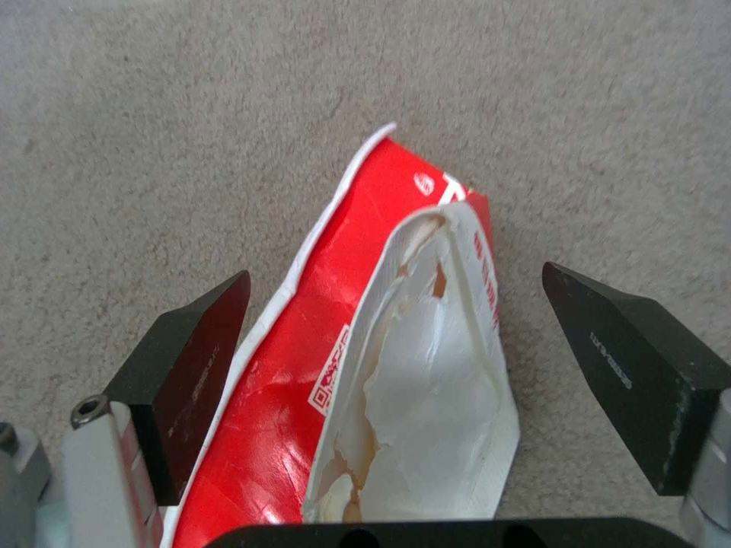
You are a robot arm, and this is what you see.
the point at <566, 94> camera depth	0.181m
distance the point at <662, 427> to the point at <659, 279>	0.089m
3D dist the point at <329, 367> to the point at <59, 233>	0.170m
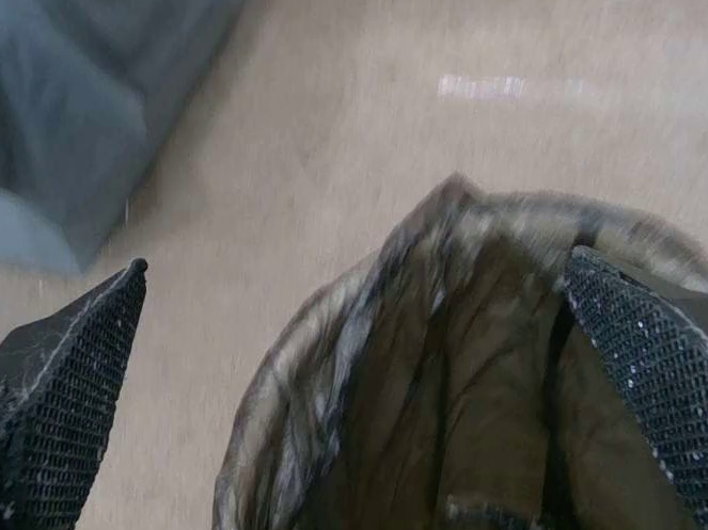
the point at <181, 305> camera depth	0.619m
distance the point at <455, 106> to the point at <296, 225>	0.282m
3D dist the point at <586, 61> to the point at <567, 135>	0.150m
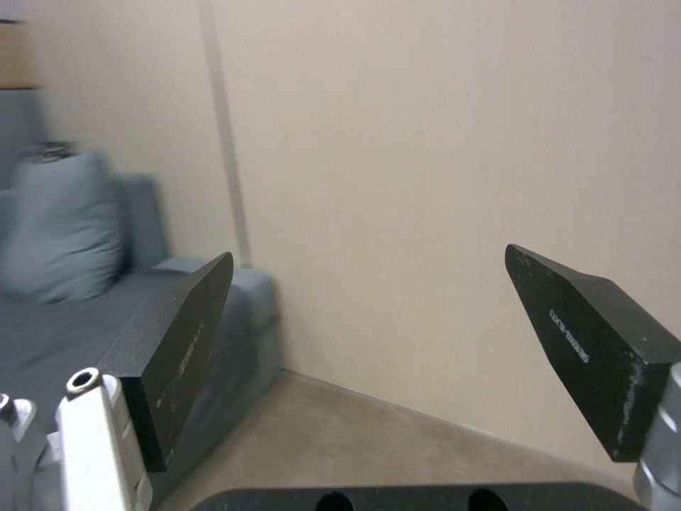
the point at <604, 475> camera depth	0.756m
distance the point at <604, 475> to the point at <242, 125>	1.074m
3D dist the point at <472, 255> to the point at <478, 71>	0.289m
